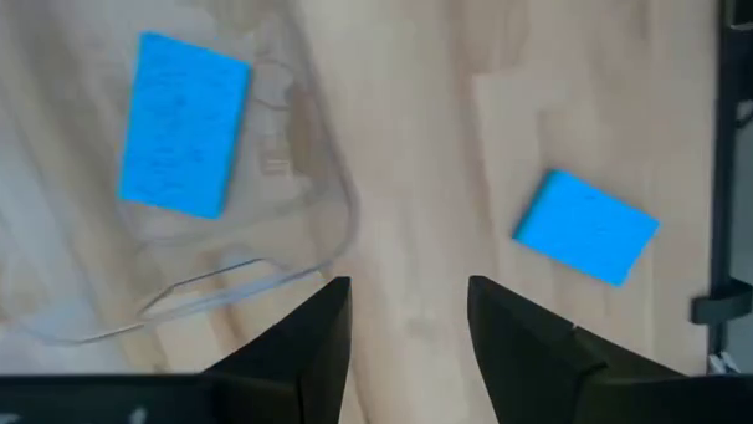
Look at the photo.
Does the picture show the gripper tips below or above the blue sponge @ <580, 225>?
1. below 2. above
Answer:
1. below
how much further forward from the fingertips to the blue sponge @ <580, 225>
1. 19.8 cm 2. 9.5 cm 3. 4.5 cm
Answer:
1. 19.8 cm
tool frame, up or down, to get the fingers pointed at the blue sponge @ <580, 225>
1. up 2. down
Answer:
2. down
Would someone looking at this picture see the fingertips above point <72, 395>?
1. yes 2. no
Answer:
1. yes
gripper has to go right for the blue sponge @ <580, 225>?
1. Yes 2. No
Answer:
1. Yes
